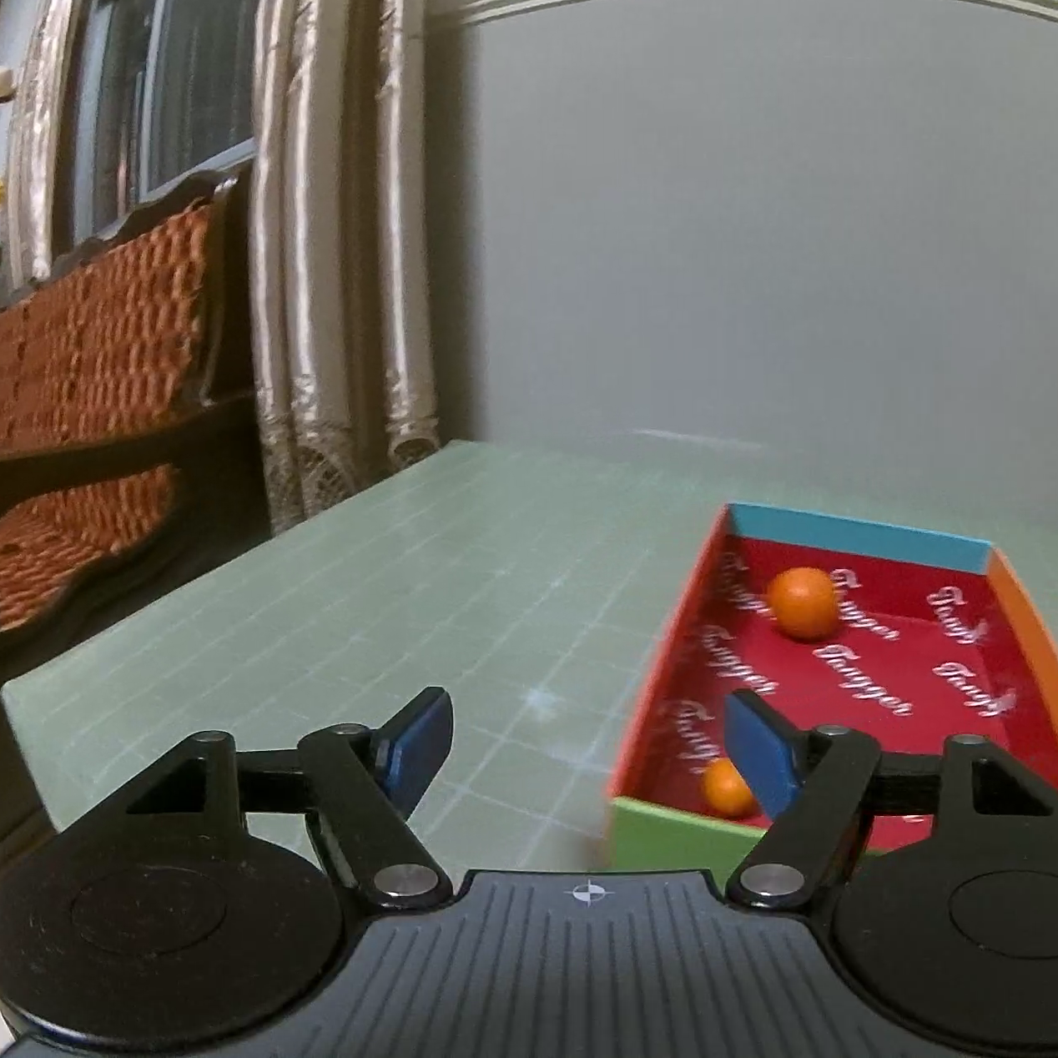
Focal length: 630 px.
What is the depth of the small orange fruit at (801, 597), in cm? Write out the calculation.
Real size ≈ 3.9 cm
Endpoints: (795, 568), (810, 639)
Size in pixels = sqrt((810 - 795)^2 + (639 - 568)^2) = 73 px
Depth = focal length * real size / size in pixels = 630 * 3.9 / 73 = 33.7 cm
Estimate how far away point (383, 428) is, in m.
0.70
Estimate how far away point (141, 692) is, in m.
0.26
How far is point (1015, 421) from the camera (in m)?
0.49
